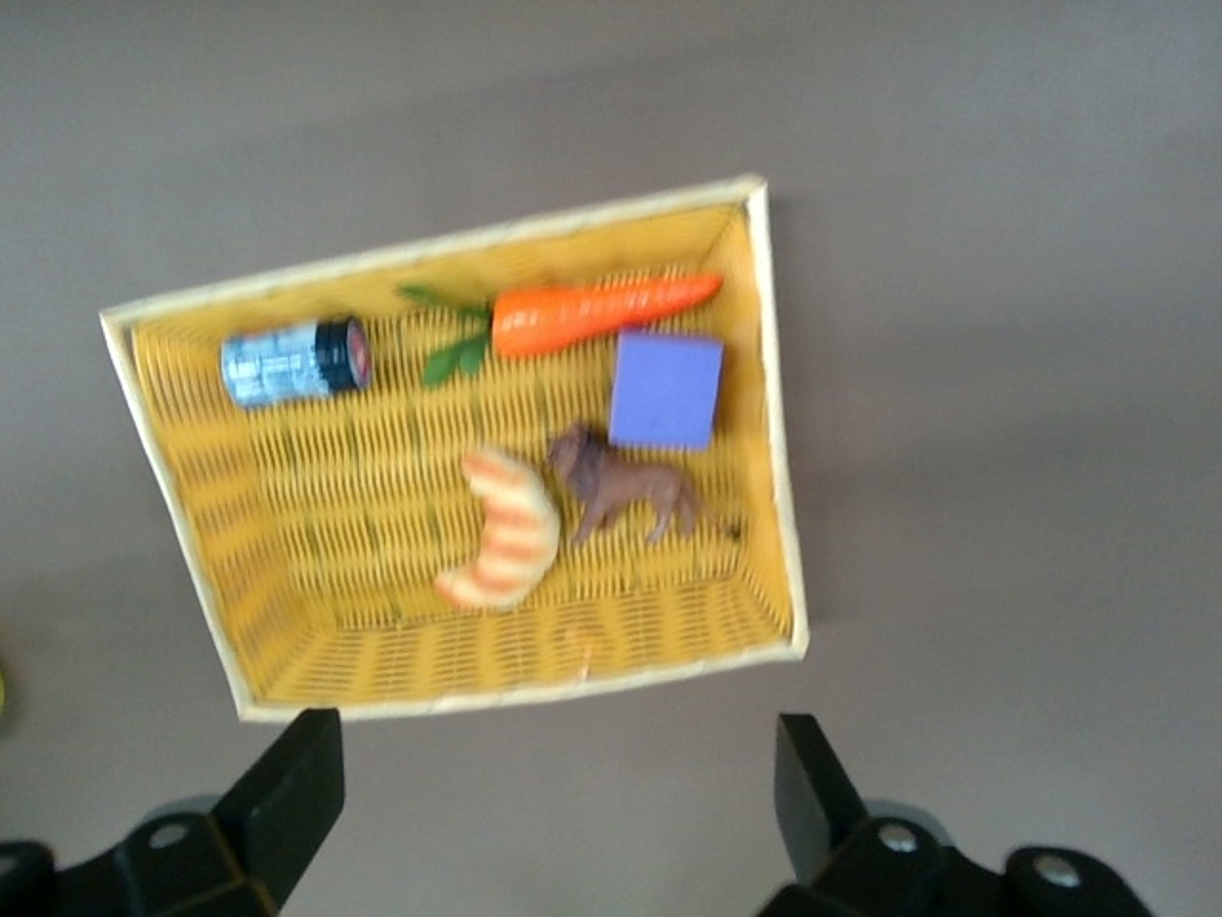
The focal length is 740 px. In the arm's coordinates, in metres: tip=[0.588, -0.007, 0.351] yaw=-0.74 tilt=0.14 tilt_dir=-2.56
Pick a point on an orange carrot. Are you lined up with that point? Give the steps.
Orange carrot: pixel (541, 319)
Spot straight below the gripper: (608, 441)
Error right in the picture ≈ -0.040 m
Error up in the picture ≈ 0.070 m
Picture right, in the arm's axes = (cos(yaw), sin(yaw)) = (cos(-0.74), sin(-0.74)) = (0.738, -0.674)
Picture up, in the arm's axes = (-sin(yaw), cos(yaw)) = (0.674, 0.738)
Move = error right * picture right + error up * picture up = -0.040 * (0.738, -0.674) + 0.070 * (0.674, 0.738) = (0.018, 0.079) m
Goal = tip + move = (0.588, -0.007) + (0.018, 0.079) = (0.606, 0.072) m
Length of the move = sqrt(0.018^2 + 0.079^2) = 0.081 m
Lined up (within 0.02 m)? 0.081 >= 0.02, so no
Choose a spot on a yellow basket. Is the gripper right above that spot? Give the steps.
Yellow basket: pixel (319, 514)
Spot straight below the gripper: (608, 441)
Error right in the picture ≈ -0.208 m
Error up in the picture ≈ -0.065 m
Picture right, in the arm's axes = (cos(yaw), sin(yaw)) = (cos(-0.74), sin(-0.74)) = (0.738, -0.674)
Picture up, in the arm's axes = (-sin(yaw), cos(yaw)) = (0.674, 0.738)
Move = error right * picture right + error up * picture up = -0.208 * (0.738, -0.674) + (-0.065) * (0.674, 0.738) = (-0.197, 0.092) m
Goal = tip + move = (0.588, -0.007) + (-0.197, 0.092) = (0.391, 0.085) m
Length of the move = sqrt((-0.197)^2 + 0.092^2) = 0.217 m
Lined up (within 0.02 m)? 0.217 >= 0.02, so no
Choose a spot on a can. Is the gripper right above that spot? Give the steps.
Can: pixel (316, 358)
Spot straight below the gripper: (608, 441)
Error right in the picture ≈ -0.174 m
Error up in the picture ≈ 0.051 m
Picture right, in the arm's axes = (cos(yaw), sin(yaw)) = (cos(-0.74), sin(-0.74)) = (0.738, -0.674)
Picture up, in the arm's axes = (-sin(yaw), cos(yaw)) = (0.674, 0.738)
Move = error right * picture right + error up * picture up = -0.174 * (0.738, -0.674) + 0.051 * (0.674, 0.738) = (-0.094, 0.155) m
Goal = tip + move = (0.588, -0.007) + (-0.094, 0.155) = (0.494, 0.148) m
Length of the move = sqrt((-0.094)^2 + 0.155^2) = 0.181 m
Lined up (within 0.02 m)? 0.181 >= 0.02, so no
